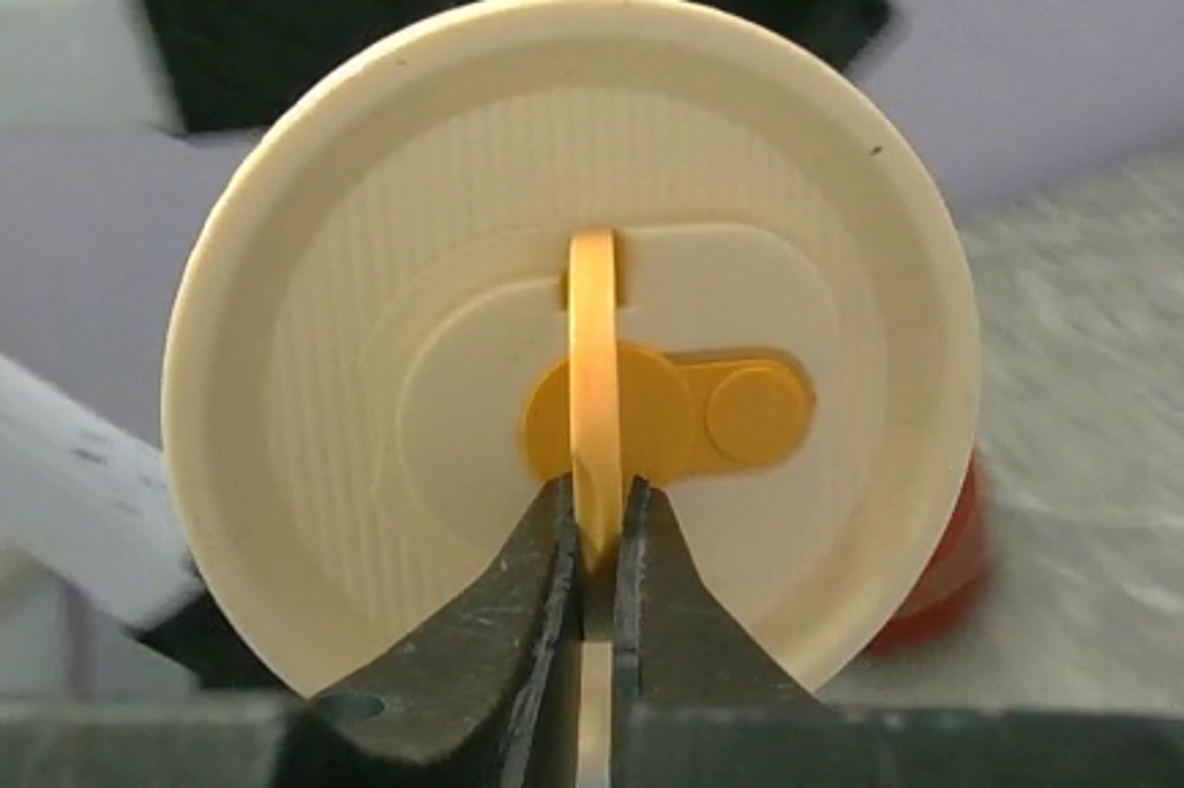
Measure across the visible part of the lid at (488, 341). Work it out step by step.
Real size: about 11.0 cm
Edge pixels: (168, 348), (975, 331)
Size in pixels = sqrt((975 - 168)^2 + (348 - 331)^2) = 807 px
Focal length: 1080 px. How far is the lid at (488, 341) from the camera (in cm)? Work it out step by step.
Distance = focal length * real size / size in pixels = 1080 * 11.0 / 807 = 14.7 cm
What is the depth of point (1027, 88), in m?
0.70
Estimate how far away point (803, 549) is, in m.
0.16
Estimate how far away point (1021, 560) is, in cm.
50.8
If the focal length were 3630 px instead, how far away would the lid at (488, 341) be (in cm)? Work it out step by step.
Distance = focal length * real size / size in pixels = 3630 * 11.0 / 807 = 49.5 cm
